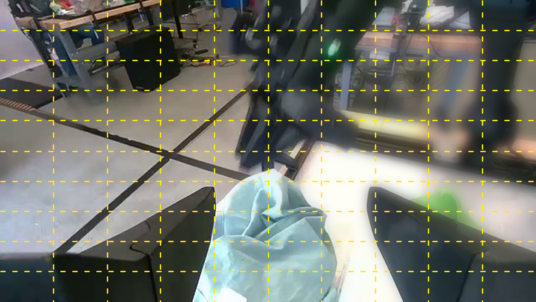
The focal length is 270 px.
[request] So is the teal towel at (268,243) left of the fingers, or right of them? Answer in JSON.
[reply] {"result": "left"}
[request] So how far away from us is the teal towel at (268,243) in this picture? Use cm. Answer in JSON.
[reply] {"result_cm": 32.5}
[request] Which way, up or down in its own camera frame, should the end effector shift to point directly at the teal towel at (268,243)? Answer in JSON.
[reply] {"result": "down"}
